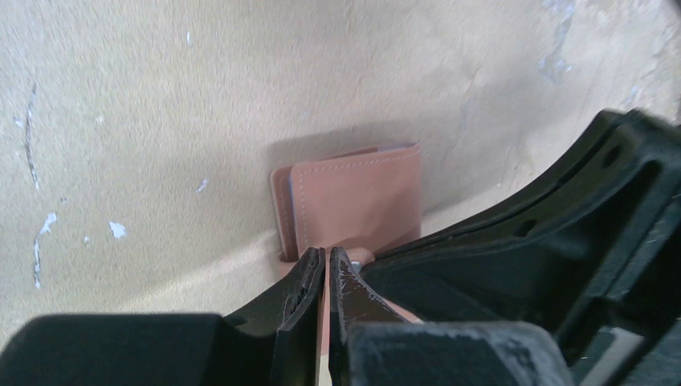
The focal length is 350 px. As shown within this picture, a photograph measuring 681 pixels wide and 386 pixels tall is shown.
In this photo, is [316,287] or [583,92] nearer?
[316,287]

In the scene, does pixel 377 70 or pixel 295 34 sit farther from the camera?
pixel 377 70

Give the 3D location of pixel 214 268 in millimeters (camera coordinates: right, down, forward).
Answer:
(-62, 34, 161)

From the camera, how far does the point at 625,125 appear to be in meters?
0.105

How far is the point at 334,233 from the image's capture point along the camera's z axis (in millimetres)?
165

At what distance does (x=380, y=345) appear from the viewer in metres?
0.031

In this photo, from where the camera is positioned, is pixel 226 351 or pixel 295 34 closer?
pixel 226 351

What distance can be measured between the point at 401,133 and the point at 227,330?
0.543ft

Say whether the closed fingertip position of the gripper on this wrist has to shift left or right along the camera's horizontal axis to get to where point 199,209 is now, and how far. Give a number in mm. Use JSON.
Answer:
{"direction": "left", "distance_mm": 57}

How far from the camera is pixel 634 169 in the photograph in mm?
91

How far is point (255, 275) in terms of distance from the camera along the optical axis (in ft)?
0.565

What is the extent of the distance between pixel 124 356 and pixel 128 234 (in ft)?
0.428

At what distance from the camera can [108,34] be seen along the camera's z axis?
0.395ft

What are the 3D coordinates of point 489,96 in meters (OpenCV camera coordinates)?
(0.089, -0.061, 0.212)

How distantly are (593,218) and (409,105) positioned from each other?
10.8 centimetres

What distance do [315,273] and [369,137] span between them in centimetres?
9.2

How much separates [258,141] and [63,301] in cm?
10.1

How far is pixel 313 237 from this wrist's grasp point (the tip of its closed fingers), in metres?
0.017

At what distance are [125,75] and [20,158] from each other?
1.78 inches

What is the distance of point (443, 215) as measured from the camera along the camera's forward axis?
22.2 centimetres

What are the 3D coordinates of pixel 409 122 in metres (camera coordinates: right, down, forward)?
(0.035, -0.040, 0.190)

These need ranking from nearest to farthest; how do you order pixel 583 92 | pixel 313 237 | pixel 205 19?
pixel 205 19 < pixel 313 237 < pixel 583 92

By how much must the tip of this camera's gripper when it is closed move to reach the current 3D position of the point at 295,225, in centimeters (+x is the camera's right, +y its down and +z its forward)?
(-1.5, -1.2, 1.0)

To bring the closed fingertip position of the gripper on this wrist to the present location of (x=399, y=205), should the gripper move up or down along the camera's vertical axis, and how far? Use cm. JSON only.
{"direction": "up", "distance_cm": 2.0}

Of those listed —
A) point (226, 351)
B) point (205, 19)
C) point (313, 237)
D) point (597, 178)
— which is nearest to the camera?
point (226, 351)

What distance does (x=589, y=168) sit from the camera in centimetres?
10.9

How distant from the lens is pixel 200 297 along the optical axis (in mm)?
162
